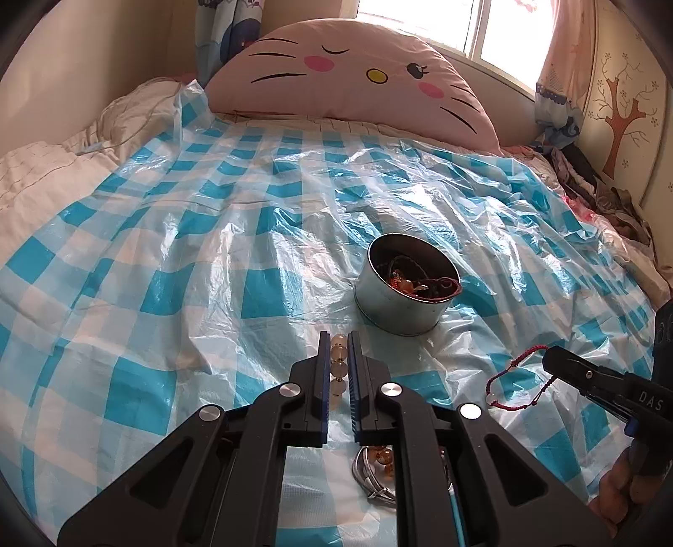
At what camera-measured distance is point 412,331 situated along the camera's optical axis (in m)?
0.231

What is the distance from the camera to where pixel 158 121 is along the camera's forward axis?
0.443m

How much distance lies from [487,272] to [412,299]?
157 millimetres

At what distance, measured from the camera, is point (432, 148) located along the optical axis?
0.682m

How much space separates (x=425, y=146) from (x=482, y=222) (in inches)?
16.01

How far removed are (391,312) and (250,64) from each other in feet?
2.808

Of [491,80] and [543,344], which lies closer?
[543,344]

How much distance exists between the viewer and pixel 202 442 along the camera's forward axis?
2.08 inches

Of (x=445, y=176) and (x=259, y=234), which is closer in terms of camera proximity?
(x=259, y=234)

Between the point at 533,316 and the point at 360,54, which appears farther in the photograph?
the point at 360,54

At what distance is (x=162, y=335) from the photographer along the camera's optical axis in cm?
18.1

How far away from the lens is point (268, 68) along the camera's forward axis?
2.007ft

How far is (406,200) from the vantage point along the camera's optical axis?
411 millimetres

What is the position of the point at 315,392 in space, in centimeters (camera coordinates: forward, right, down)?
(7.9, -0.6, 3.9)

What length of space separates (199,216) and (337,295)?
20.6 centimetres

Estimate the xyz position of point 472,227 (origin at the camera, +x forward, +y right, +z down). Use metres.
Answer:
(0.356, 0.214, -0.071)

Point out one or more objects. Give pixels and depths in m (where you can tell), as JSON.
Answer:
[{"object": "blue checked plastic sheet", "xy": [168, 253], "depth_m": 0.245}, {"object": "round tin", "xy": [403, 290]}, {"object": "pale bead bracelet", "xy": [338, 366]}]

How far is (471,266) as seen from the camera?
30.1 centimetres
